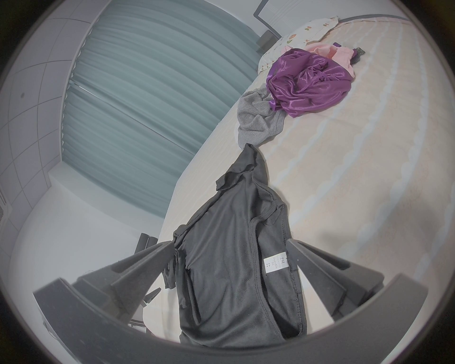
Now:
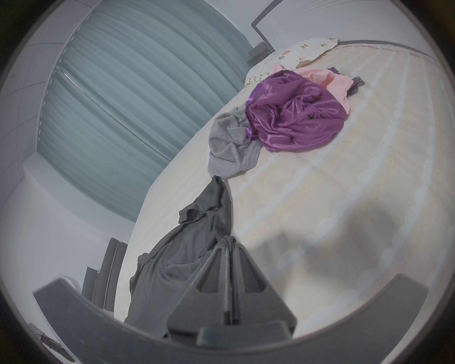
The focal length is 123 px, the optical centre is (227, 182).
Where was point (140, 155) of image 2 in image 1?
[165, 152]
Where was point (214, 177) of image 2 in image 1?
[246, 144]
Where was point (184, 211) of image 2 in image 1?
[221, 179]
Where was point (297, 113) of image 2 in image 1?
[310, 79]
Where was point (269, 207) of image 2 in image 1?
[299, 155]
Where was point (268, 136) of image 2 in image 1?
[290, 101]
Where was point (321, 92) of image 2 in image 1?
[327, 61]
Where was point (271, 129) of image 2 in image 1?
[291, 96]
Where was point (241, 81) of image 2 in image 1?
[253, 70]
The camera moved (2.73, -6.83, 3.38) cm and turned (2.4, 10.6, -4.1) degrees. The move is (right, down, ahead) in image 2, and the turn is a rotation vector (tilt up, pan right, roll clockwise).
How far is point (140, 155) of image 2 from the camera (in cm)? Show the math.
In image 1: (165, 152)
Lens distortion: too large to triangulate
Depth by eye ≈ 138.4 cm
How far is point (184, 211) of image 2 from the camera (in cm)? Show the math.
In image 1: (221, 179)
Lens distortion: small
Corrected for the turn = (221, 179) rotated by (-2.4, -10.6, 4.1) degrees = (198, 183)
Shift in y = 183 - 211 = -28 px
Pixels from centre = 183 - 182 = 1 px
Depth = (focal length · move down - pixels from centre · move ahead) / shift = (123 · (-6.83) - 1 · 3.38) / (-28) = (-840.09 - 3.38) / (-28) = -843.47 / (-28) = 30.1 cm
